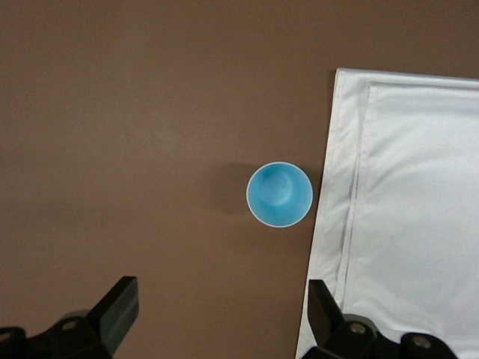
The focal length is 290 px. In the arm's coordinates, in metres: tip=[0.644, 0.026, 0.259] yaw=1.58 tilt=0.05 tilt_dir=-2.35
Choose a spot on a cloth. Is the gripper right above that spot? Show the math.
Cloth: pixel (404, 209)
Where the gripper would land: (241, 216)
Offset right in the image ≈ 0.234 m
Offset up in the image ≈ 0.006 m
Image right, in the arm's axes = (cos(yaw), sin(yaw)) = (cos(1.58), sin(1.58)) = (-0.009, 1.000)
Image up, in the arm's axes = (-sin(yaw), cos(yaw)) = (-1.000, -0.009)
Move = offset right · image right + offset up · image up = 0.234 · (-0.009, 1.000) + 0.006 · (-1.000, -0.009) = (-0.008, 0.234) m
Target = tip + move = (0.644, 0.026) + (-0.008, 0.234) = (0.636, 0.260) m
Distance to move = √((-0.008)² + 0.234²) = 0.234 m
Lined up (within 0.02 m)? 0.234 ≥ 0.02, so no
